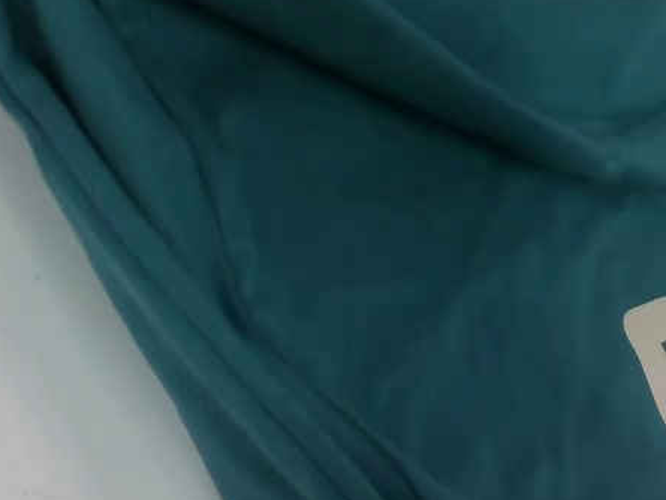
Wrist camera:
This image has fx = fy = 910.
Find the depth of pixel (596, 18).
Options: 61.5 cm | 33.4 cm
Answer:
33.4 cm
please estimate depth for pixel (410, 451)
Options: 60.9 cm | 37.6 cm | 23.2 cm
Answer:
23.2 cm
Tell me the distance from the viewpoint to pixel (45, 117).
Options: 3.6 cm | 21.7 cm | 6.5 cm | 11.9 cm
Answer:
21.7 cm
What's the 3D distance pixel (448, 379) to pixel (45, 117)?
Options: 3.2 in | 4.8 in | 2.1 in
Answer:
4.8 in
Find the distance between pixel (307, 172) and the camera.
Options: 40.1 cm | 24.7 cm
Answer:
24.7 cm
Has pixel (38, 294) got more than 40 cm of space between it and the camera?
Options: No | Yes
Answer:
No
